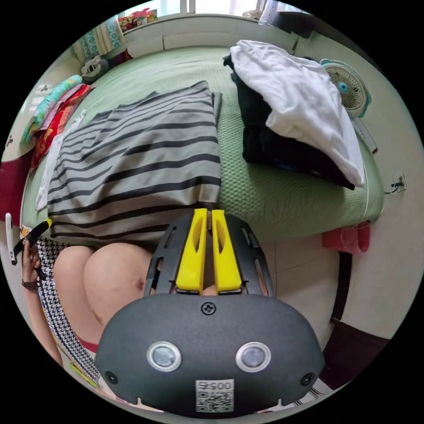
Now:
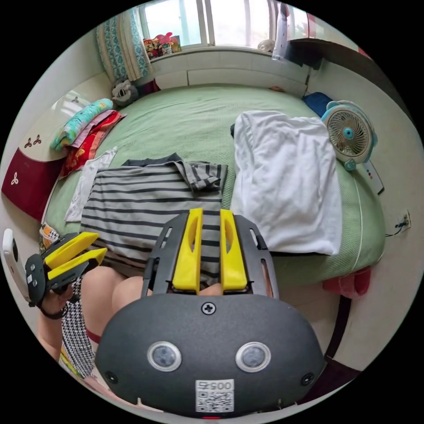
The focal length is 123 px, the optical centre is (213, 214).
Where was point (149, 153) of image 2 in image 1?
[123, 101]
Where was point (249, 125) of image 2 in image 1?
[250, 47]
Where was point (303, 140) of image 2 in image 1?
[308, 71]
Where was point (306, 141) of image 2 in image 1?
[311, 73]
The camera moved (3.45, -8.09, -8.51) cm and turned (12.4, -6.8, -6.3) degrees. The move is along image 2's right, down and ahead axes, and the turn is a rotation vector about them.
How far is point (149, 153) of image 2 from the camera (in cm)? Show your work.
In image 1: (123, 101)
Lens distortion: too large to triangulate
Depth by eye ≈ 40.2 cm
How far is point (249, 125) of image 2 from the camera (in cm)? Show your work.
In image 1: (250, 47)
Lens distortion: too large to triangulate
Depth by eye ≈ 22.1 cm
